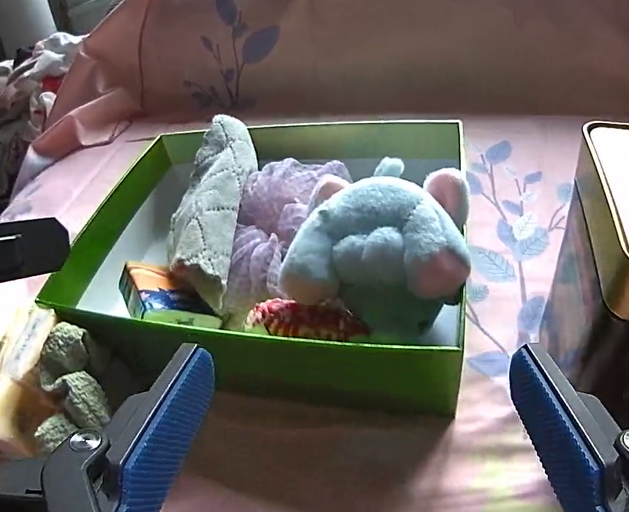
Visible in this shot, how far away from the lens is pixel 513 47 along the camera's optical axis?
0.447 meters

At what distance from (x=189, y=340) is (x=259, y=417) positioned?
66 millimetres

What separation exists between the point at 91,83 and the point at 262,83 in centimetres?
27.3

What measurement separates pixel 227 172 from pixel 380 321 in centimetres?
14.7

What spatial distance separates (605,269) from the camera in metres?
0.136

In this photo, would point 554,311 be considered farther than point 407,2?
No

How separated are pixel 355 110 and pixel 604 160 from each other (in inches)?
15.69

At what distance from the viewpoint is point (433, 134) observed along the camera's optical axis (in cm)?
33.3

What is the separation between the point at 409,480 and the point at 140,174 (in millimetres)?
322

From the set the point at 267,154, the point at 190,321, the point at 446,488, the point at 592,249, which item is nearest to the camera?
the point at 592,249

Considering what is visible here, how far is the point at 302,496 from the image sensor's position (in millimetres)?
220

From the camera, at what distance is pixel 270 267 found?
26.8 cm

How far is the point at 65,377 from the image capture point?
8.88 inches

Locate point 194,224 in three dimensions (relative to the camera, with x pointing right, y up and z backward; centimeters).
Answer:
(-7.6, 1.9, -27.7)

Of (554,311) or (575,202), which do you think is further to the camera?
(554,311)

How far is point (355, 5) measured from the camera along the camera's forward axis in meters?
0.489

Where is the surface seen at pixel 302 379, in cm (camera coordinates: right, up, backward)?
(-0.7, -6.7, -23.7)

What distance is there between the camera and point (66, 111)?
595 mm

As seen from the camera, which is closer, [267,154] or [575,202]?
[575,202]

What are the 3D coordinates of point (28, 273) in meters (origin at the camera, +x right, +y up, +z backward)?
(-0.094, -0.007, -0.127)

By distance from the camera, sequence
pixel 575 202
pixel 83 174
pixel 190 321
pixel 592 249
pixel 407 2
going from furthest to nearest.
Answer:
pixel 83 174 → pixel 407 2 → pixel 190 321 → pixel 575 202 → pixel 592 249

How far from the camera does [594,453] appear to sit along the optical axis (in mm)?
67

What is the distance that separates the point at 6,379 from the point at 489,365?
0.316 m
